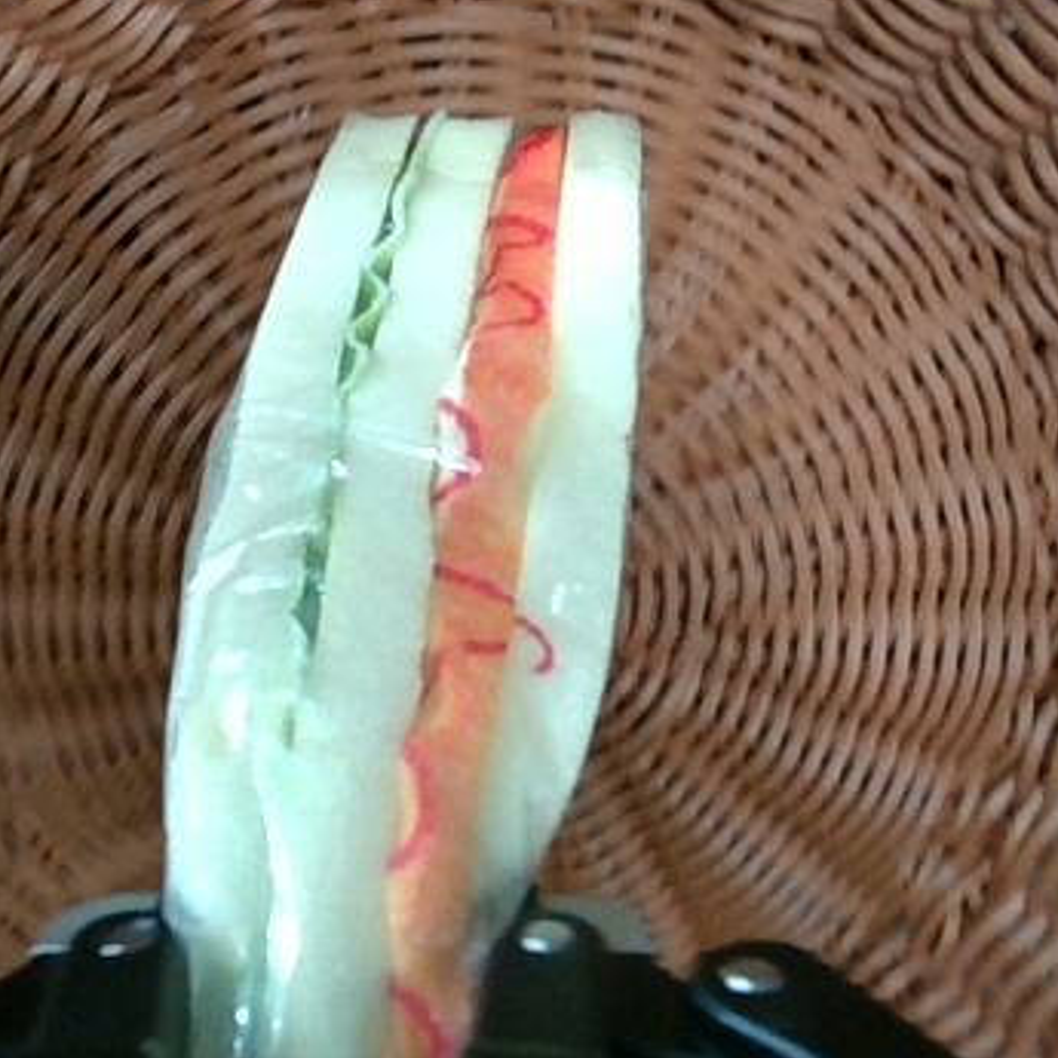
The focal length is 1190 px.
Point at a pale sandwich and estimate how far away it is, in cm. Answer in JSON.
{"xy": [397, 728], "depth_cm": 13.2}
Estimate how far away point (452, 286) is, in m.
0.158
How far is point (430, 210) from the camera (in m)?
0.165
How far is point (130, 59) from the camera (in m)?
0.199
